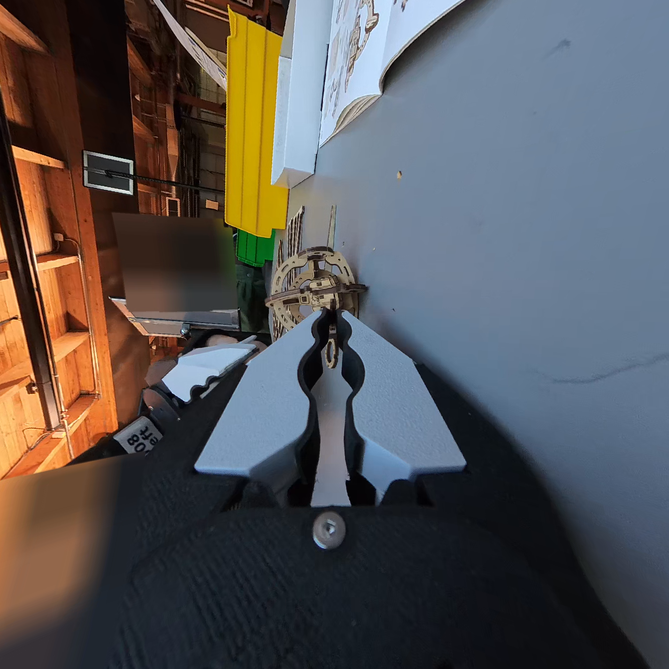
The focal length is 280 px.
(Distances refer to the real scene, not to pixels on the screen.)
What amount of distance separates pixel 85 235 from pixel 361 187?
18.179ft

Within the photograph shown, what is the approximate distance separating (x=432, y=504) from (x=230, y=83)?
0.559 meters

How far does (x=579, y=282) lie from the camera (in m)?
0.060

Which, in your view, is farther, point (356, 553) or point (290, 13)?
point (290, 13)

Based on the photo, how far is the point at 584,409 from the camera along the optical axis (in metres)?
0.058

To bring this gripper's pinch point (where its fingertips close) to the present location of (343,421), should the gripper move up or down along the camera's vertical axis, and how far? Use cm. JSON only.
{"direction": "down", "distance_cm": 7.2}

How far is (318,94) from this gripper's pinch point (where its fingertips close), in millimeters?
259

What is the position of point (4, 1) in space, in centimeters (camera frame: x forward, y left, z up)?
(303.1, 356.1, 359.5)

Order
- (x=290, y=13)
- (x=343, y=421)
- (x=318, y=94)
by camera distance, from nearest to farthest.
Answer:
(x=343, y=421) < (x=318, y=94) < (x=290, y=13)

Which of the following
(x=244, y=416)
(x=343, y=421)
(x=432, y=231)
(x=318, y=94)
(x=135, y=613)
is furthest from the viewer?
(x=318, y=94)

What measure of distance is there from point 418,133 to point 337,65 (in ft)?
0.585

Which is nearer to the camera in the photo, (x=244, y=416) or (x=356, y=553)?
(x=356, y=553)

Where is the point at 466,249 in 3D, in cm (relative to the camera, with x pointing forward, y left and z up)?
(9.1, -4.3, 2.8)

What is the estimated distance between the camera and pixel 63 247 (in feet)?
13.523

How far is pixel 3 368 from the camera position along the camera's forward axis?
3376 millimetres

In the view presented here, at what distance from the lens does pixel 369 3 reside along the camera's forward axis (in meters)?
0.151

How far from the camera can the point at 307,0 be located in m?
0.251

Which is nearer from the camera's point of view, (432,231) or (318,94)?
(432,231)

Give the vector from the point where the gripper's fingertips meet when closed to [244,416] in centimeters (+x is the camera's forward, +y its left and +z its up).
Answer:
(-7.6, 2.3, -3.6)

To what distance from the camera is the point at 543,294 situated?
6.8 cm

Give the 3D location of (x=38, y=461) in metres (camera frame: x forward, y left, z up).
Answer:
(3.669, 3.865, -1.656)

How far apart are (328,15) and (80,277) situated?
563.2 cm

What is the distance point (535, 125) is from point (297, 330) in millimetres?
94

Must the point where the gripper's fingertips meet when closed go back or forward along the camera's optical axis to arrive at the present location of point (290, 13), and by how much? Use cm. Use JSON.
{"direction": "forward", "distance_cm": 16.5}

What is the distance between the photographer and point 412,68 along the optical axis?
0.414ft

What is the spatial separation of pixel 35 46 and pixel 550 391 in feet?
18.546

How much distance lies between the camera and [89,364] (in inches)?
186.08
